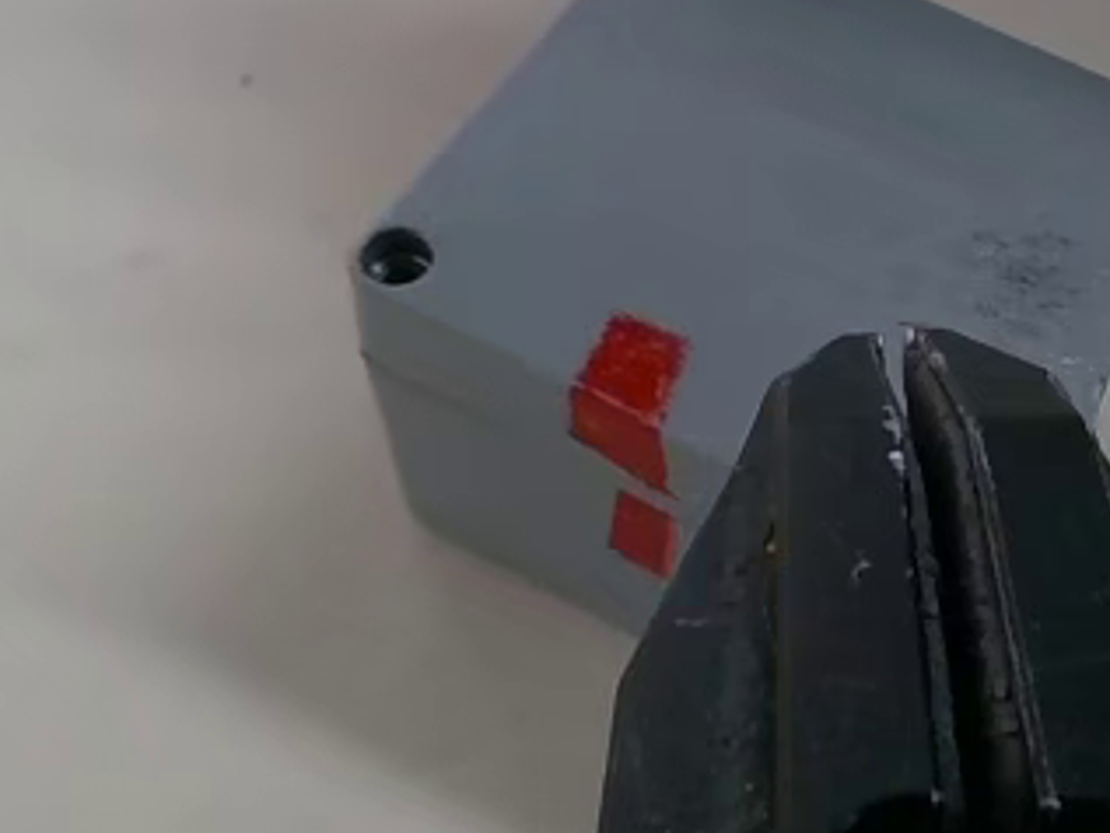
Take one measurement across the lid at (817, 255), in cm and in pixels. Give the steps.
Real size: about 7.4 cm
Endpoints: (480, 110), (1103, 379)
Size in the image = sqrt((1103 - 480)^2 + (379 - 110)^2) = 679 px
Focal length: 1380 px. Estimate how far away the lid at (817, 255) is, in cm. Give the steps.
Depth = focal length * real size / size in the image = 1380 * 7.4 / 679 = 15.0 cm
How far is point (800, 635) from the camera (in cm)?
6.4
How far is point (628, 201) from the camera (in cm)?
15.0
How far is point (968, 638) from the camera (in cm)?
6.8
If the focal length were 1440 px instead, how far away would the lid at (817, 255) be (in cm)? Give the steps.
Depth = focal length * real size / size in the image = 1440 * 7.4 / 679 = 15.7 cm
